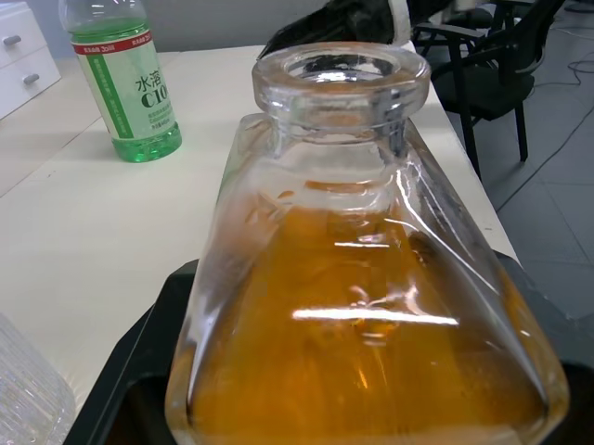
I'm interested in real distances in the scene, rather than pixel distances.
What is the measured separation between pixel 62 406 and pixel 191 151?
0.241m

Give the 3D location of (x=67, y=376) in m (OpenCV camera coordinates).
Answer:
(-0.112, 0.078, 0.179)

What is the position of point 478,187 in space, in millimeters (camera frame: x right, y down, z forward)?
(98, -17, 196)

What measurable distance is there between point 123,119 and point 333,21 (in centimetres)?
19.0

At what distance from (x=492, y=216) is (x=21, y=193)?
1.176 feet

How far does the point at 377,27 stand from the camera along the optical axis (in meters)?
0.259

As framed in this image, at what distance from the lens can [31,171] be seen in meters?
0.343

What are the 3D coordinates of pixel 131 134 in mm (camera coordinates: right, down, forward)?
(-143, -73, 320)

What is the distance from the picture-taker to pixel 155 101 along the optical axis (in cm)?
31.6

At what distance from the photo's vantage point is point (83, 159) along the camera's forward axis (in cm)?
35.2

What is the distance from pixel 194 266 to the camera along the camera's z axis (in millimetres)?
70

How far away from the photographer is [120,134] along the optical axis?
1.059 ft

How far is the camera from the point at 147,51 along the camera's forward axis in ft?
0.978

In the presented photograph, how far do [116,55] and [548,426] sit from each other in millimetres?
330

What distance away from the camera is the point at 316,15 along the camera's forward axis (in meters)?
0.232

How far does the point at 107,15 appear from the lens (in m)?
0.273
